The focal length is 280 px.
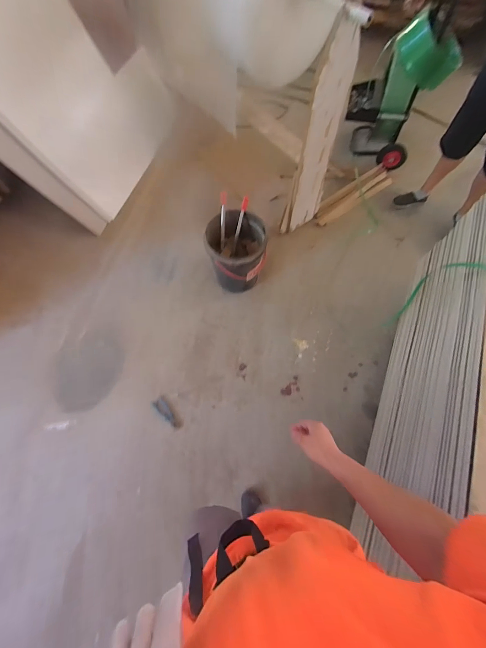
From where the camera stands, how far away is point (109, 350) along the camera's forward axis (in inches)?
63.99

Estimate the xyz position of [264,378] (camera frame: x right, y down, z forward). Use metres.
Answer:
(0.120, 0.307, 1.592)

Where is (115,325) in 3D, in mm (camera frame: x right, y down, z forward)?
(-755, 12, 1667)

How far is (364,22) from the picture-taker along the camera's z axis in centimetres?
98.5

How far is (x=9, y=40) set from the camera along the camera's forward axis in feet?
5.133

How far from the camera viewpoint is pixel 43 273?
1.813 meters

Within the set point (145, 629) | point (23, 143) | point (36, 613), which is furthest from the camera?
point (23, 143)

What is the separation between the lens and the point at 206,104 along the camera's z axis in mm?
1893

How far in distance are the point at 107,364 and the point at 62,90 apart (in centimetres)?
177.9

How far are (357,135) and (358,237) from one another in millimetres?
942

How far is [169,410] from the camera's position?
1.484m

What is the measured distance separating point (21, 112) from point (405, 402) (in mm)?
2625

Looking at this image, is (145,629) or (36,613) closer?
(145,629)

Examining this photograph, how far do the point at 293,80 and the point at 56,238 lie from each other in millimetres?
1730

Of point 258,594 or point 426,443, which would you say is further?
point 426,443

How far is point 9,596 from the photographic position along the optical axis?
1.193m

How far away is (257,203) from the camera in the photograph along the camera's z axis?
2117 mm

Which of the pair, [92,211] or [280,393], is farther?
[92,211]

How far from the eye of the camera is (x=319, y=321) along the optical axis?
169.2 centimetres

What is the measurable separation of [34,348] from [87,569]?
1.126 metres

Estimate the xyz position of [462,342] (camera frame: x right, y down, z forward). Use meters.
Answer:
(0.741, 0.062, 0.950)

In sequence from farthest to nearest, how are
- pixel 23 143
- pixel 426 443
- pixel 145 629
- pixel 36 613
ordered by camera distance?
1. pixel 23 143
2. pixel 36 613
3. pixel 426 443
4. pixel 145 629

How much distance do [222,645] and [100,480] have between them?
4.413ft
